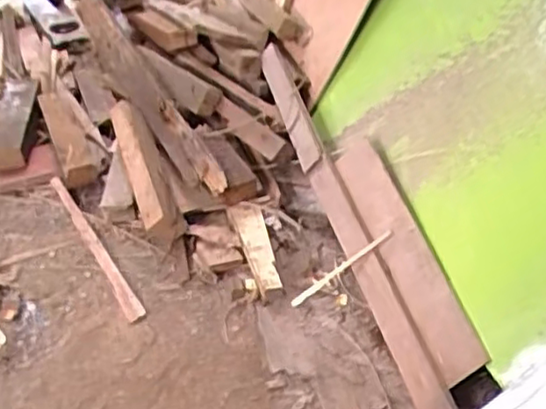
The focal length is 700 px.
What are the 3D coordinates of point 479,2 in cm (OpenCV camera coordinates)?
(36.4, -35.6, 123.1)

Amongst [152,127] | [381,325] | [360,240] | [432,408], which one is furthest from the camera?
[152,127]

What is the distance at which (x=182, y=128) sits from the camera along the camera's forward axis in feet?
4.151

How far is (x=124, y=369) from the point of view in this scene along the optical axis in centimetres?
96.3

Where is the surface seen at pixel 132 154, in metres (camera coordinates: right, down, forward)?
(-0.243, -0.085, 1.206)

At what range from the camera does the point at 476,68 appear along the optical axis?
44.00 inches

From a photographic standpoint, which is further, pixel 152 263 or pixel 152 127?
pixel 152 127

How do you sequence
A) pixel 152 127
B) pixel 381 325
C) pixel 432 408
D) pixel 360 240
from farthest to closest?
pixel 152 127, pixel 360 240, pixel 381 325, pixel 432 408

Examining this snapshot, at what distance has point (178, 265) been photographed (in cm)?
112.3

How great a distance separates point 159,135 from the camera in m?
1.242

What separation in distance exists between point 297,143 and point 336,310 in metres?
0.330

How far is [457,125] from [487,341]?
1.173 feet

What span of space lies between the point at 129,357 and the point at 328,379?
27.9cm

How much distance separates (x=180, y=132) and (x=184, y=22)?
1.018 ft

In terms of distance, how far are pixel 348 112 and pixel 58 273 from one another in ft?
2.105

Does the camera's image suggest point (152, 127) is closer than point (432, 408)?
No

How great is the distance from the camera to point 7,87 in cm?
149.9

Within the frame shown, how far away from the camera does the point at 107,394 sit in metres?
0.938

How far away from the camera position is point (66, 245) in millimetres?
1147

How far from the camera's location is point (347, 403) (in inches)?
36.42

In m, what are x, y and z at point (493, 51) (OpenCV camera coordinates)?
(0.349, -0.242, 1.106)

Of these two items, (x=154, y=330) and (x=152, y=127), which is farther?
(x=152, y=127)

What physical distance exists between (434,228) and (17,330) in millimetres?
624
